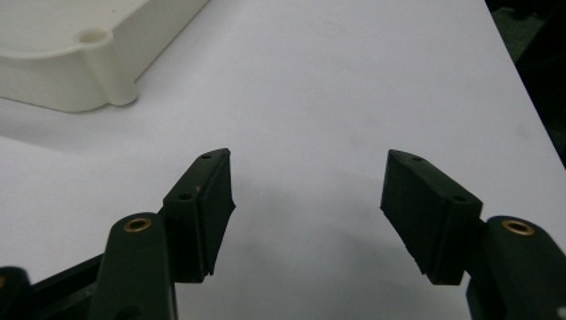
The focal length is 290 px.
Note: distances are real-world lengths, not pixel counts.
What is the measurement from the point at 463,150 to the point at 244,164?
0.363 ft

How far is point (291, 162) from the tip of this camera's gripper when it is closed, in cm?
2.7

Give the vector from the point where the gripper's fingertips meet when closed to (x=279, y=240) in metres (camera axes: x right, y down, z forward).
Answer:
(-0.010, 0.026, 0.003)

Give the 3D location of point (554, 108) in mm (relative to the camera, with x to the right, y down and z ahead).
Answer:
(884, -166, 937)

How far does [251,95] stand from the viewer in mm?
166

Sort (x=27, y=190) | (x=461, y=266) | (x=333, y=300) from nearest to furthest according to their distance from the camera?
(x=461, y=266)
(x=333, y=300)
(x=27, y=190)

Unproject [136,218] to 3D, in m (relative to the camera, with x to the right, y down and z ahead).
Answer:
(-0.033, 0.013, 0.066)

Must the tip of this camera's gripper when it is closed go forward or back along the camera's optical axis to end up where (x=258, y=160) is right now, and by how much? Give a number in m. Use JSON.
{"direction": "forward", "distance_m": 0.026}

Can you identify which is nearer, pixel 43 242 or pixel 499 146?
pixel 43 242

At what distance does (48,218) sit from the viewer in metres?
0.117

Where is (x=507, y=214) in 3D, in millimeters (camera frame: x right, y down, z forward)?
(98, 24, 126)

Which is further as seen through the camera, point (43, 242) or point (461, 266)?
point (43, 242)

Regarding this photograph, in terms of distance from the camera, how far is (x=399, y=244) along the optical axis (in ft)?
0.380

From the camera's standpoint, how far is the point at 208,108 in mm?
159

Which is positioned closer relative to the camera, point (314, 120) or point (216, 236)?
point (216, 236)

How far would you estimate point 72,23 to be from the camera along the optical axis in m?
0.202

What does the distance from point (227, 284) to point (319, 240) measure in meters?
0.039

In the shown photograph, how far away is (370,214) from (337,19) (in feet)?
0.541

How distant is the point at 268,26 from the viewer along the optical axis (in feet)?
0.699

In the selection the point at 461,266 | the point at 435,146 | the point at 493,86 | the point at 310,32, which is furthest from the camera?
the point at 310,32

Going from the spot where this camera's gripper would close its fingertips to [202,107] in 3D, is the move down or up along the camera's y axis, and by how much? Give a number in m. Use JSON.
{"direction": "up", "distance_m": 0.035}

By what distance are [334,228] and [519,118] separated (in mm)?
131

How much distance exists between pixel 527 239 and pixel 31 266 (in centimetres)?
15.2

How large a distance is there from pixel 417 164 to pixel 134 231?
0.252ft

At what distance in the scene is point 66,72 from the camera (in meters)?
0.131

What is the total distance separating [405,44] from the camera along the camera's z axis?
204mm

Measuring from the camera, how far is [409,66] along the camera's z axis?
0.188m
